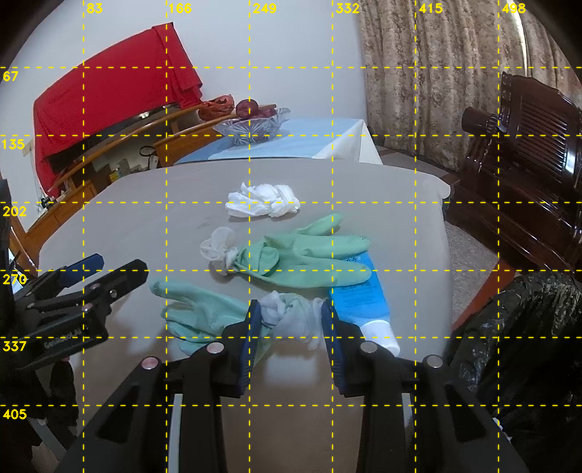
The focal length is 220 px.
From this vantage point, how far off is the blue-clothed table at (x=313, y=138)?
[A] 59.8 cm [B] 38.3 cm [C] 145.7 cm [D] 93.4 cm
[A] 59.8 cm
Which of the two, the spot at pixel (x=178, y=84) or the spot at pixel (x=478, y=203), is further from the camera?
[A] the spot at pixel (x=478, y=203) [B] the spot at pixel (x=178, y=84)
[B] the spot at pixel (x=178, y=84)
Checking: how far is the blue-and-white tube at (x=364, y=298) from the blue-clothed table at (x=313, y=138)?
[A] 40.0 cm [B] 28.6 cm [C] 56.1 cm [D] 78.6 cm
[C] 56.1 cm
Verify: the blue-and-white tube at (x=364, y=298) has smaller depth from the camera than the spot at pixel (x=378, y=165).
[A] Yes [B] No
[A] Yes
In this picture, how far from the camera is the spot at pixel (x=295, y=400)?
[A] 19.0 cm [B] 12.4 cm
[B] 12.4 cm
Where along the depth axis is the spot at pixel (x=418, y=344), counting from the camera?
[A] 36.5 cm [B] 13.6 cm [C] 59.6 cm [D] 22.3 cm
[B] 13.6 cm
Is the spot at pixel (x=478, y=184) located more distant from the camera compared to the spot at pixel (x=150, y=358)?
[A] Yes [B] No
[A] Yes
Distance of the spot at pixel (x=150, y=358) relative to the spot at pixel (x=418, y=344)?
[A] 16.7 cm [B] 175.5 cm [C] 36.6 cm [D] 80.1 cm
[A] 16.7 cm
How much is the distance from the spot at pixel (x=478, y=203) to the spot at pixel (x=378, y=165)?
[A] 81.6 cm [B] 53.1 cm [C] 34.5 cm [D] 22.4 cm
[A] 81.6 cm
